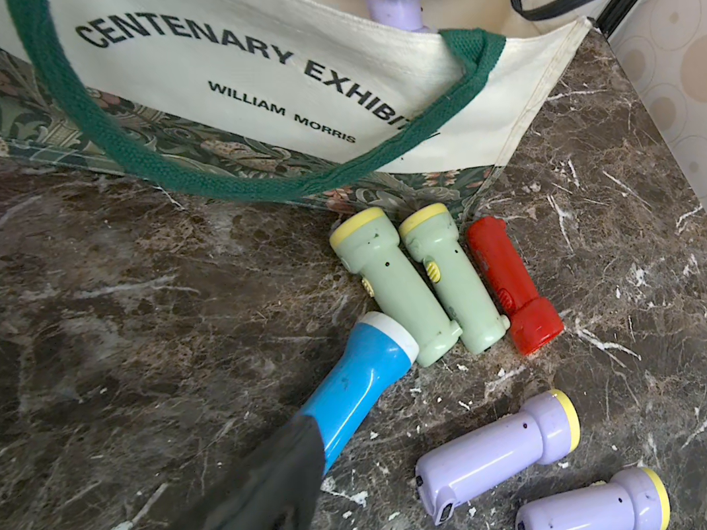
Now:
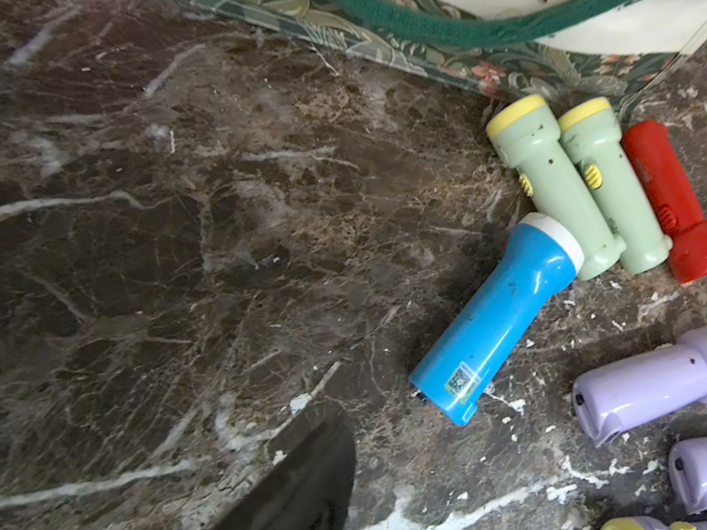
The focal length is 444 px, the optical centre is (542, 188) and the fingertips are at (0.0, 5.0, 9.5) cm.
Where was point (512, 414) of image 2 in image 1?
[353, 508]
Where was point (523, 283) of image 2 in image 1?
[356, 377]
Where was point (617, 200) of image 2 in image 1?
[453, 290]
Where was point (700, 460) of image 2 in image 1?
[536, 520]
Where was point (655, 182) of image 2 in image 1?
[493, 270]
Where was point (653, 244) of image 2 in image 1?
[489, 325]
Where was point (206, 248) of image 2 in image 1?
[24, 390]
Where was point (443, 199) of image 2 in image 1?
[287, 310]
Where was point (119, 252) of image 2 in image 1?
out of view
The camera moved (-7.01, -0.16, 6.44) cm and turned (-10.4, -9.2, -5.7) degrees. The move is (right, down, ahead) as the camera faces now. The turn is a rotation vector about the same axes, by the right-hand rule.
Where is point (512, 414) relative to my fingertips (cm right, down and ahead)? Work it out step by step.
Match in image 1: (353, 508)
Lens distortion: small
Without the rotation = (353, 508) rotated by (10.4, 9.2, 5.7) degrees = (424, 372)
Disparity in x = 424 - 512 = -88 px
Pixels from centre = 424 - 542 = -118 px
Depth = (focal length * move right - pixels from centre * move ahead) / disparity = (444 * (-7.01) - (-118) * 6.44) / (-88) = (-3112.44 - (-759.92)) / (-88) = -2352.52 / (-88) = 26.7 cm
Right of the camera ≈ -1.8 cm
Down from the camera ≈ 12.7 cm
From the fingertips = (right, down, depth) - fingertips = (-1.8, 12.7, 26.7) - (0.0, 5.0, 9.5) = (-1.8, 7.7, 17.2) cm
Between the fingers? no
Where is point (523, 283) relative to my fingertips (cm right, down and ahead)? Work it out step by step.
Match in image 1: (356, 377)
Lens distortion: small
Without the rotation = (356, 377) rotated by (10.4, 9.2, 5.7) degrees = (431, 267)
Disparity in x = 431 - 523 = -92 px
Pixels from centre = 431 - 542 = -111 px
Depth = (focal length * move right - pixels from centre * move ahead) / disparity = (444 * (-7.01) - (-111) * 6.44) / (-92) = (-3112.44 - (-714.84)) / (-92) = -2397.6 / (-92) = 26.1 cm
Right of the camera ≈ -1.1 cm
Down from the camera ≈ 5.2 cm
From the fingertips = (right, down, depth) - fingertips = (-1.1, 5.2, 26.1) - (0.0, 5.0, 9.5) = (-1.1, 0.2, 16.6) cm
Between the fingers? no
